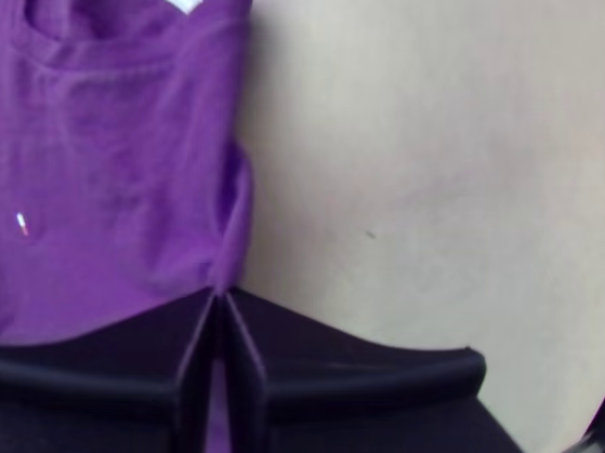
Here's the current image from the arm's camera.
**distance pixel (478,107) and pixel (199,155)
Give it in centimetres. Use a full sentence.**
Measured in 3D, the distance from pixel (478,107) to pixel (199,155) is 10.8 centimeters.

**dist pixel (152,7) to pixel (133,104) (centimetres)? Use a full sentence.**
In the real scene, pixel (152,7) and pixel (133,104) are separated by 4.7 centimeters, point to point.

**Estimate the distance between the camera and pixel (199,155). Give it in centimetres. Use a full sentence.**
As far as I can tell, pixel (199,155) is 12.6 centimeters from the camera.

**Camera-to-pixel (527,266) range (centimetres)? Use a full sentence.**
Pixel (527,266) appears at a camera distance of 13.3 centimeters.

